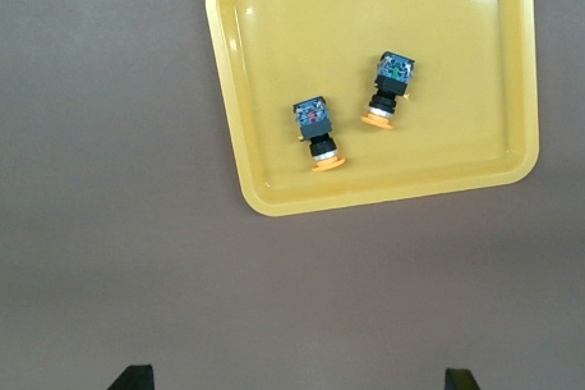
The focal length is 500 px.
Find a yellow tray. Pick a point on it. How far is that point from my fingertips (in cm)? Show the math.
Where the fingertips would meet: at (304, 380), depth ≈ 16.4 cm
Yellow tray: at (249, 82), depth ≈ 54.7 cm
Ahead = object depth − fingertip depth = 54.7 − 16.4 = 38.3 cm
Right of the fingertips ≈ -8.5 cm
Down from the fingertips ≈ -19.0 cm
Distance = √(ahead² + right² + down²) = √(38.3² + (-8.5)² + (-19.0)²) = 43.6 cm
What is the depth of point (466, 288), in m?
0.609
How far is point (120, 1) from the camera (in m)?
0.523
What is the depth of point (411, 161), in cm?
57.2
